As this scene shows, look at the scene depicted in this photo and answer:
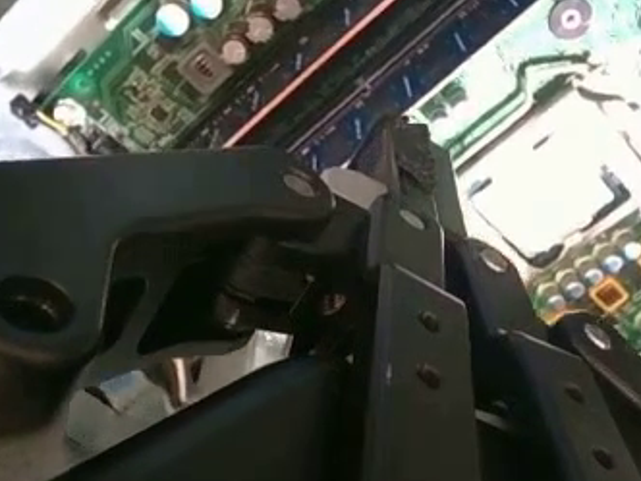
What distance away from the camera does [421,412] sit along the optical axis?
0.076 meters

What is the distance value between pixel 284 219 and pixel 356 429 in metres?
0.038

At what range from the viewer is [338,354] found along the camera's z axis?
0.299ft

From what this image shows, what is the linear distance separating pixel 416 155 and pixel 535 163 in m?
0.087

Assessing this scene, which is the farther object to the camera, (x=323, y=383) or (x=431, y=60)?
(x=431, y=60)

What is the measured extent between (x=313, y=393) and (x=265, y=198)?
31 mm

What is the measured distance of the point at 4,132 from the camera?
22.9 centimetres

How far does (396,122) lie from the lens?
15.2cm

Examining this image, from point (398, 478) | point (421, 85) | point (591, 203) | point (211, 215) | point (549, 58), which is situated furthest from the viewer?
point (591, 203)

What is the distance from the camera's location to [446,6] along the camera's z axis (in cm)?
18.8

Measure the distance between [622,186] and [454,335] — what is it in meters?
0.155

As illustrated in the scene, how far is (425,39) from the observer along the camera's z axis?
0.187 meters

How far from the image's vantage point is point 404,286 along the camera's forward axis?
94mm

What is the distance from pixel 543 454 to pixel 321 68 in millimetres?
134

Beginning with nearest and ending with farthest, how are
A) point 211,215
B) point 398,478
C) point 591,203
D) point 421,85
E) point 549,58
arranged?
point 398,478 < point 211,215 < point 421,85 < point 549,58 < point 591,203

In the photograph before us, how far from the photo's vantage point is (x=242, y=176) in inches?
4.15

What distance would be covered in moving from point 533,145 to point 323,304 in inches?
5.07

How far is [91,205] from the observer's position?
8.6 centimetres

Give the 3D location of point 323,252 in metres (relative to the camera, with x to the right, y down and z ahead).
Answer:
(0.001, 0.002, 0.110)

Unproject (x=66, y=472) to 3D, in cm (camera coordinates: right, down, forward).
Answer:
(-2.1, 1.9, 6.6)

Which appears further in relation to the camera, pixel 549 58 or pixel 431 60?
pixel 549 58

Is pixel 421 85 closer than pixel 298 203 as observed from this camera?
No

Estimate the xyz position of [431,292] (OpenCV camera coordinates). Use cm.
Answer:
(1.4, 0.7, 9.6)
